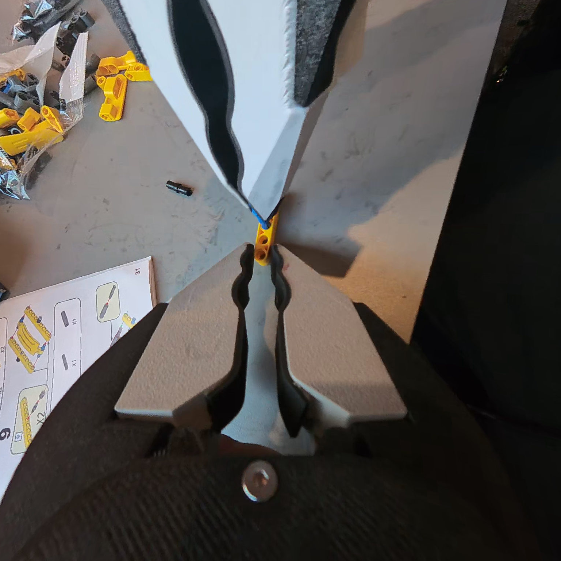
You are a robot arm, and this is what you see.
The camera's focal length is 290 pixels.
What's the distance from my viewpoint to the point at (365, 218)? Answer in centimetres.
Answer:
15.0
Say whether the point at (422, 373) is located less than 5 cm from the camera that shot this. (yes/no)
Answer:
No.
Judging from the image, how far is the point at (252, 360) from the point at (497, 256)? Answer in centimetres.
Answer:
19.7
